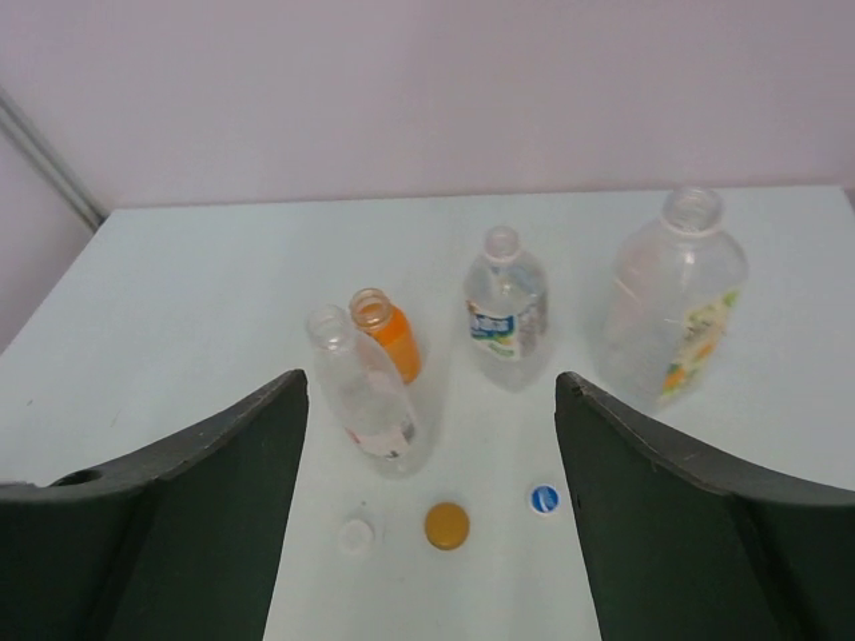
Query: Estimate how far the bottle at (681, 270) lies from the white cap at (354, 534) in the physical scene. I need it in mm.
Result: About 357 mm.
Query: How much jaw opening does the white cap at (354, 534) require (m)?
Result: About 0.032 m.
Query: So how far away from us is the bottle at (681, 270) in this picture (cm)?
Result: About 37.8 cm.
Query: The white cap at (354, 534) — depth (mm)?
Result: About 477 mm.
